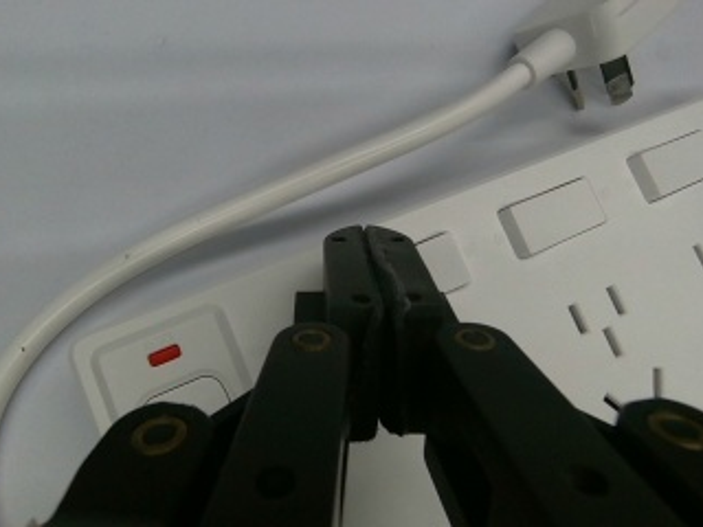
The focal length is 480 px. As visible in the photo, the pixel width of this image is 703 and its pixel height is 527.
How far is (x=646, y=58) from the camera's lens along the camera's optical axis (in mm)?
175

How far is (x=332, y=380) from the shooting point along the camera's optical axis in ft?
0.205

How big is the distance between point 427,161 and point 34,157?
0.112 metres

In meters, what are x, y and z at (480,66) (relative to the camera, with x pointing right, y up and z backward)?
(0.042, 0.065, -0.160)

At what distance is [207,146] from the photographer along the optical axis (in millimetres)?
136

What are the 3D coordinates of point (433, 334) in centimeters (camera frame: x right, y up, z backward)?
(1.3, -1.1, -7.5)

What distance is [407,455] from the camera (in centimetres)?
10.7

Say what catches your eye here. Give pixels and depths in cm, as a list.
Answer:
- rocker switch (447,262): 11.7 cm
- red indicator (163,354): 9.8 cm
- strip (633,264): 12.9 cm
- white plug (592,23): 13.3 cm

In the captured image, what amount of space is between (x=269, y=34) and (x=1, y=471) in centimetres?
13.9

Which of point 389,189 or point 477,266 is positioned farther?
point 389,189

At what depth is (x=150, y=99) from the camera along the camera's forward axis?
0.441ft

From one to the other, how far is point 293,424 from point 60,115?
0.120 meters

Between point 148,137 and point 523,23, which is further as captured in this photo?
point 523,23

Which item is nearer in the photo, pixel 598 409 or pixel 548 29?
pixel 598 409

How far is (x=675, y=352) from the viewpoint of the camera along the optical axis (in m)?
0.127

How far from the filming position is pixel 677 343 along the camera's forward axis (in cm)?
12.7

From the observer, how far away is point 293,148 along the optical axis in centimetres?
14.1

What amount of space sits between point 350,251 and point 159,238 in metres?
0.054
